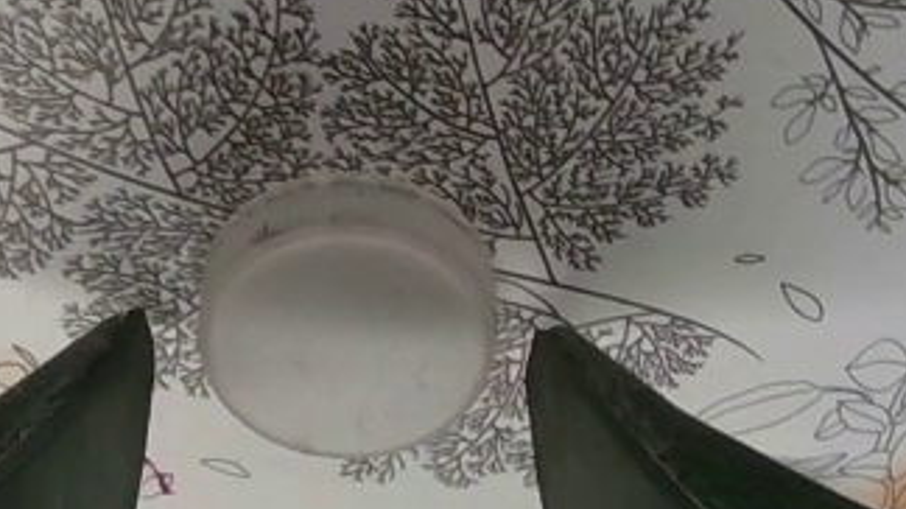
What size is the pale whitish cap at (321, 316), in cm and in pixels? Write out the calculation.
Real span ≈ 3.8 cm
Edges: (199, 316), (493, 316)
Apparent span = 493 − 199 = 294 px
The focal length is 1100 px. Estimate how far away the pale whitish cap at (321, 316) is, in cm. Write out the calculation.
Distance from the camera = focal length × real span ÷ apparent span = 1100 × 3.8 ÷ 294 = 14.2 cm
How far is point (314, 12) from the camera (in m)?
0.13
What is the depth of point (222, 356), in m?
0.14
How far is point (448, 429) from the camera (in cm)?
16.5
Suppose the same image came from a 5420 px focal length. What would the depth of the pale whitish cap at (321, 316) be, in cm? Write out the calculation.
Distance from the camera = focal length × real span ÷ apparent span = 5420 × 3.8 ÷ 294 = 70.1 cm
